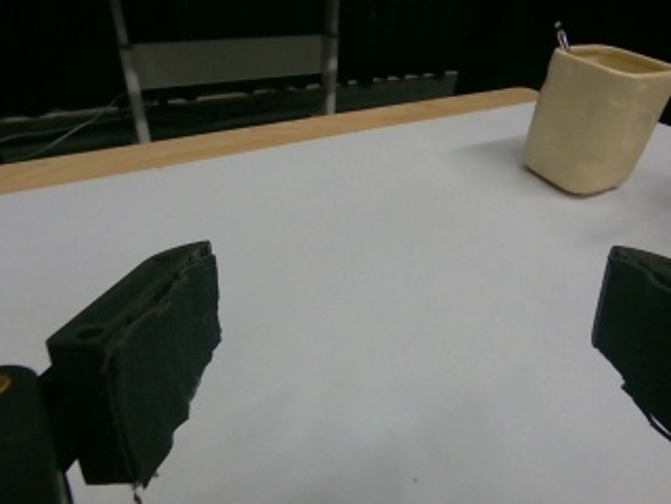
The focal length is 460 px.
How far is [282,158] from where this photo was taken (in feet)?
1.390

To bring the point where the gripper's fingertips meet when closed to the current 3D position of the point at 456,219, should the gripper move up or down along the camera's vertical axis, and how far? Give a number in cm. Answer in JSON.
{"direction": "up", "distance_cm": 3.3}

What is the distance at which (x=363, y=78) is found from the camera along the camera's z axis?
96.11 inches

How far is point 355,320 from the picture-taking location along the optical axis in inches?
10.47

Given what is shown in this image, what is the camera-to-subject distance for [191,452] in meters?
0.200

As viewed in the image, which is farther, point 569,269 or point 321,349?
point 569,269

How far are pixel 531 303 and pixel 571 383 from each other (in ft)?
0.203

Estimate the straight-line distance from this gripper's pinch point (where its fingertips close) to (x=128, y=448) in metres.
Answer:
0.068

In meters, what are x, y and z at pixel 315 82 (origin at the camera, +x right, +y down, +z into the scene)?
(-0.098, -0.859, 2.328)

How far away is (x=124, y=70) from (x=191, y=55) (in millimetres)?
227

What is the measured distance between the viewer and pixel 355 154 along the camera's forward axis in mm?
441

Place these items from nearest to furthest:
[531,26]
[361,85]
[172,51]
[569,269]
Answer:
[569,269] < [531,26] < [172,51] < [361,85]

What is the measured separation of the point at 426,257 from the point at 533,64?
1160mm

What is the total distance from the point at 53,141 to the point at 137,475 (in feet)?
6.641

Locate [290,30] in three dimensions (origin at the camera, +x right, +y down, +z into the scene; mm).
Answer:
(-198, -986, 2041)

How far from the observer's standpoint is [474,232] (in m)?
0.345

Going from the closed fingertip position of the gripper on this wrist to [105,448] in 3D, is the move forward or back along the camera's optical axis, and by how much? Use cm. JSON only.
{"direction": "back", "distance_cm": 4.5}

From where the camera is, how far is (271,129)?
1.729 feet

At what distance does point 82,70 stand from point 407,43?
61.34 inches

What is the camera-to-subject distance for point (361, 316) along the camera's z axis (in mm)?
269

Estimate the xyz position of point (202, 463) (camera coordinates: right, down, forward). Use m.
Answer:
(-0.056, 0.089, 0.196)

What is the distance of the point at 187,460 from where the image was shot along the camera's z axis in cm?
19.6

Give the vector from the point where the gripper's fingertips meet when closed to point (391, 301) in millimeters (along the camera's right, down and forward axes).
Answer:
(18, 23, 168)

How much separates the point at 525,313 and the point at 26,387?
0.267 meters

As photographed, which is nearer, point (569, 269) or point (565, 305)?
point (565, 305)

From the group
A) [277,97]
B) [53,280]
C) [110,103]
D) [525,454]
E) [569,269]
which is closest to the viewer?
[525,454]
